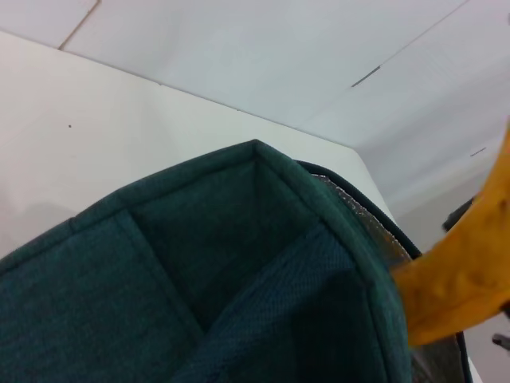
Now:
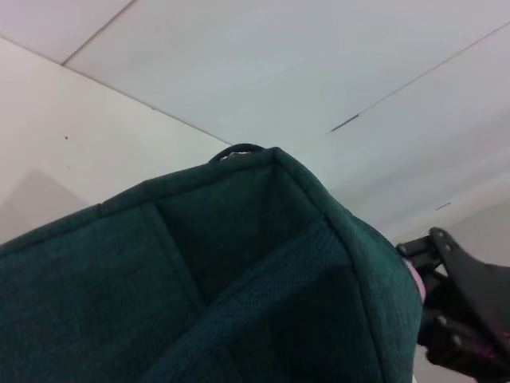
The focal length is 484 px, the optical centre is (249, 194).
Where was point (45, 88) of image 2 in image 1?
[44, 77]
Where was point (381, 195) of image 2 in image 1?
[410, 148]
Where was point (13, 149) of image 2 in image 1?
[16, 145]
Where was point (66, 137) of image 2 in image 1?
[70, 126]
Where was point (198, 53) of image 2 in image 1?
[198, 21]
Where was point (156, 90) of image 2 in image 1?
[160, 65]
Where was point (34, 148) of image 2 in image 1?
[37, 141]
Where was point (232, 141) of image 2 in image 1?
[246, 109]
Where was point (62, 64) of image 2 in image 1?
[59, 48]
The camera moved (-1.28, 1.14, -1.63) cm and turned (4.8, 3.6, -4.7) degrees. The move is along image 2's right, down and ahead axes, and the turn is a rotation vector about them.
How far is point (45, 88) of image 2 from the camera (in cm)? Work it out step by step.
Match in image 1: (44, 77)
Lens distortion: small
Without the rotation = (44, 77) rotated by (-4.8, -3.6, 4.7) degrees = (20, 99)
Shift in x = 20 - 45 = -25 px
Pixels from centre = 20 - 249 = -229 px
Depth = (focal length * move right - pixels from centre * move ahead) / shift = (484 * (-1.28) - (-229) * (-1.63)) / (-25) = (-619.52 - 373.27) / (-25) = -992.79 / (-25) = 39.7 cm
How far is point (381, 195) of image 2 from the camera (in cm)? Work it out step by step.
Match in image 1: (410, 148)
Lens distortion: small
Without the rotation = (410, 148) rotated by (-4.8, -3.6, 4.7) degrees = (378, 201)
Shift in y = 201 - 195 = 6 px, too small to triangulate
Depth by eye ~ 104.9 cm
